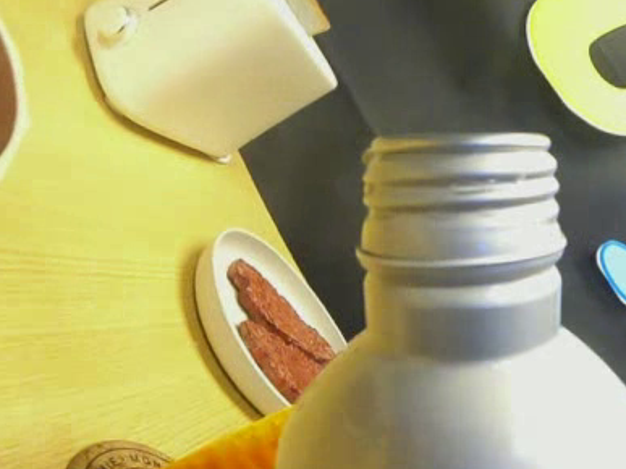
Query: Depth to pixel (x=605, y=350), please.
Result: Maybe 60 centimetres.
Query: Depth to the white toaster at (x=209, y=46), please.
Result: Maybe 35 centimetres.
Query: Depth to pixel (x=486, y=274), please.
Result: Maybe 7 centimetres.
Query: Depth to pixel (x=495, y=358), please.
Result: Maybe 7 centimetres.
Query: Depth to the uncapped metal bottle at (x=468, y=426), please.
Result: Maybe 7 centimetres.
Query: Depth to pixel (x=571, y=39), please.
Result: Maybe 64 centimetres.
